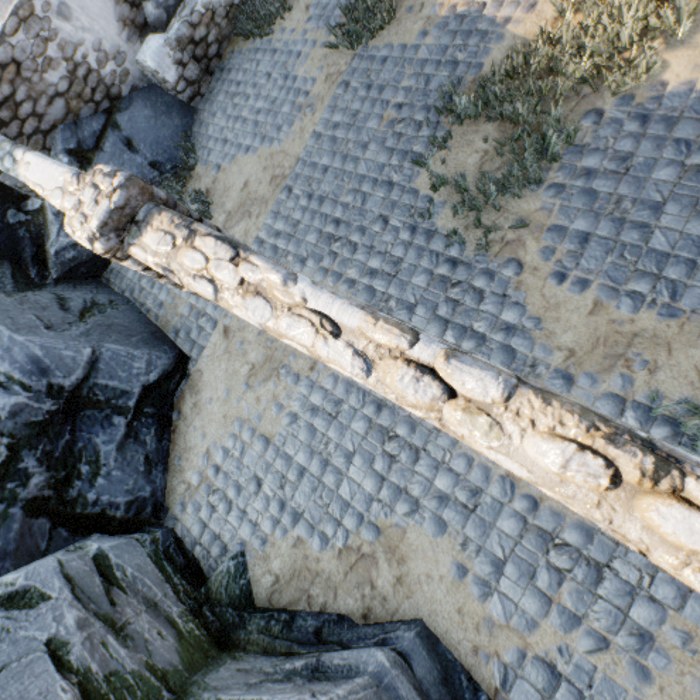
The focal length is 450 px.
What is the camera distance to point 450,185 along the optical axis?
19.2ft

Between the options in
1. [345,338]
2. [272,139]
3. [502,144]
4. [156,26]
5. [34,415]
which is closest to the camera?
[345,338]

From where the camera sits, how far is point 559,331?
189 inches

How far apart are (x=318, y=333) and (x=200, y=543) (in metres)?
5.09

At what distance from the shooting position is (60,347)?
20.3 feet

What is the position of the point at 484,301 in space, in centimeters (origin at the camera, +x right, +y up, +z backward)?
(158, 58, -529)

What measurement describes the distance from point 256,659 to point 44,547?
3256mm

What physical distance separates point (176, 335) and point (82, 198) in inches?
164

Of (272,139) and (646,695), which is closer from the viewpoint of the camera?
(646,695)

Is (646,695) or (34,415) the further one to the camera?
(34,415)

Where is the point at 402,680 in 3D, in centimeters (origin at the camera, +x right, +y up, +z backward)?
(48, -299, -429)

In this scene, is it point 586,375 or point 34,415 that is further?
point 34,415

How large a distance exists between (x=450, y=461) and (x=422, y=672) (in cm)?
196

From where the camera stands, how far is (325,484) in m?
5.75

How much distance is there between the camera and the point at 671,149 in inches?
184

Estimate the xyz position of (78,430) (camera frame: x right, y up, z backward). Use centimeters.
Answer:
(-382, -112, -649)

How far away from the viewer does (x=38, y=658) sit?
4114 mm

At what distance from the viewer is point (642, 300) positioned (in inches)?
177

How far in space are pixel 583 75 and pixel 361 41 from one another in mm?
3800

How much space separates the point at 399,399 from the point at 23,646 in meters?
4.37

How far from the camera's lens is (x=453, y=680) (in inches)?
177

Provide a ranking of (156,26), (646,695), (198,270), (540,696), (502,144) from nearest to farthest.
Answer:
(198,270) < (646,695) < (540,696) < (502,144) < (156,26)

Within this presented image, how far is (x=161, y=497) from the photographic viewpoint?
6.99 m
